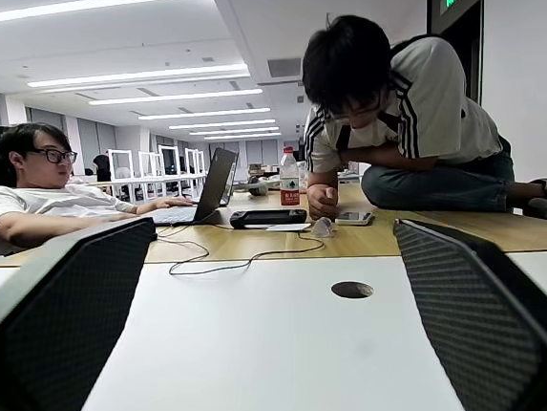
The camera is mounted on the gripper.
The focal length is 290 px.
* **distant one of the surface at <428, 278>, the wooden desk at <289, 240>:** the wooden desk at <289, 240>
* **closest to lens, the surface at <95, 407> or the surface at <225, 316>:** the surface at <95, 407>
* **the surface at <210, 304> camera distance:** 335mm
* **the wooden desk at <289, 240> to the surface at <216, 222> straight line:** 323mm
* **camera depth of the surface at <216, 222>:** 855mm
